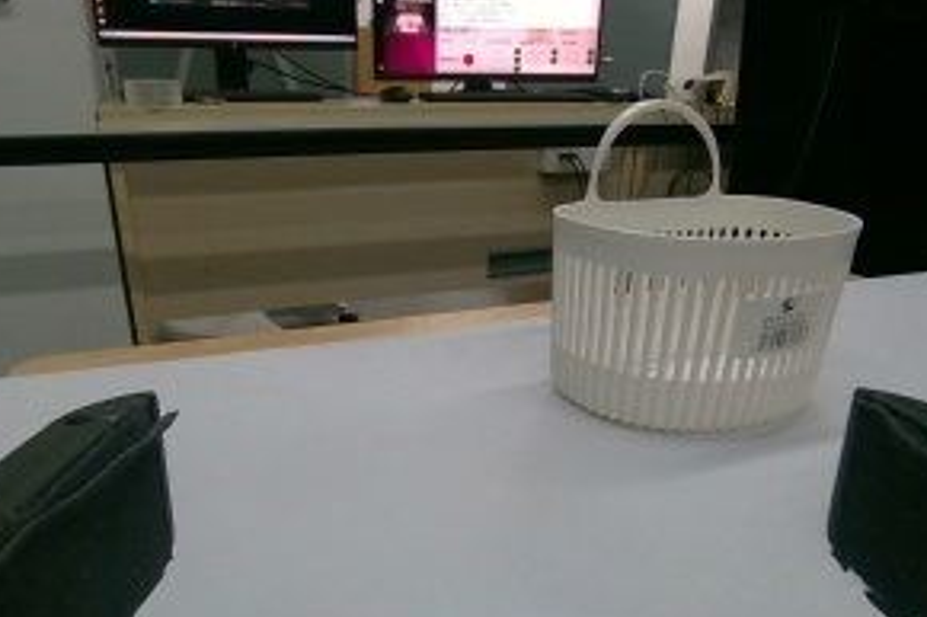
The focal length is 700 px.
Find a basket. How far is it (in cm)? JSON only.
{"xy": [695, 311], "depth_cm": 32.2}
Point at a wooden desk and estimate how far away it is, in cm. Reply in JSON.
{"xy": [353, 199], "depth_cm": 148.1}
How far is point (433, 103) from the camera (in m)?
1.535
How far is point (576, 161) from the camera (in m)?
1.603
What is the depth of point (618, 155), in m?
1.648
